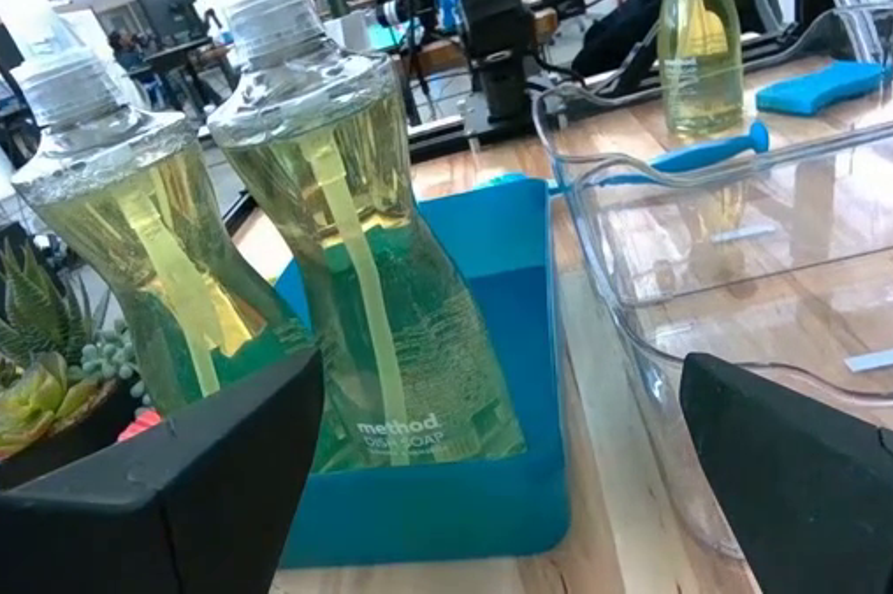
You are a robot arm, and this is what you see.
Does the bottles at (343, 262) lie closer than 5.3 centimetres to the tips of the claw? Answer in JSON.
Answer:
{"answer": false}
